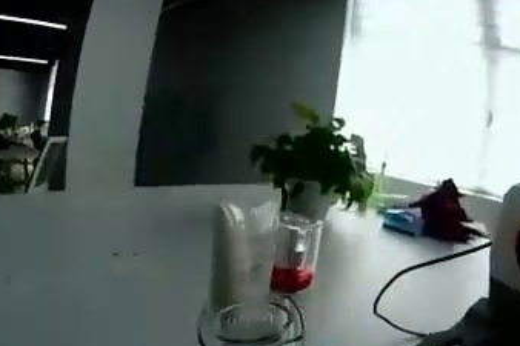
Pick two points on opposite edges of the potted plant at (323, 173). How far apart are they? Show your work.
Real span: about 31.5 cm
Opposite edges: (283, 134), (353, 203)
Span in pixels = sqrt((353 - 283)^2 + (203 - 134)^2) = 98 px
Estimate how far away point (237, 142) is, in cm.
295.1
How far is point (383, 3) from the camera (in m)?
2.166
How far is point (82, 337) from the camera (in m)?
0.286
